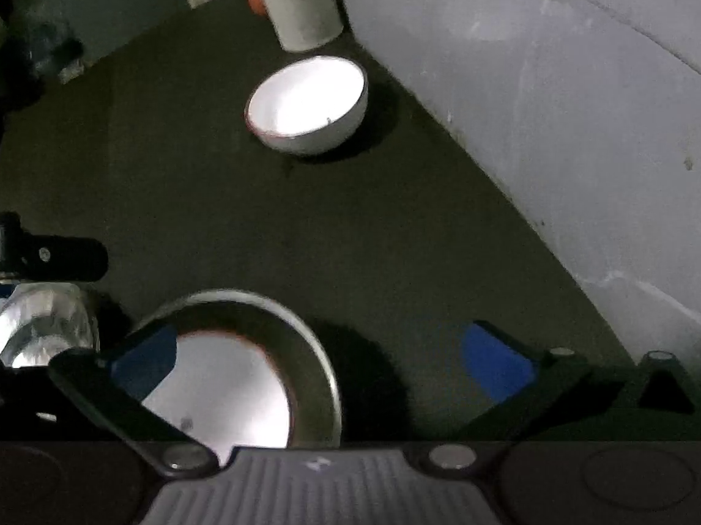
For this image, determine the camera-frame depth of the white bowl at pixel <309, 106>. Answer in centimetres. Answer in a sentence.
The white bowl at pixel <309, 106> is at a depth of 33.0 centimetres.
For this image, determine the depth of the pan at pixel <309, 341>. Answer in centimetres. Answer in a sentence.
The pan at pixel <309, 341> is at a depth of 17.7 centimetres.
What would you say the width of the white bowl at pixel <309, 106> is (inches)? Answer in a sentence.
Edge to edge, the white bowl at pixel <309, 106> spans 3.3 inches.
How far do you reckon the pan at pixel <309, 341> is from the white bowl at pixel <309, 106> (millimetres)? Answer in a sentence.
Measured point to point, the pan at pixel <309, 341> and the white bowl at pixel <309, 106> are 200 millimetres apart.
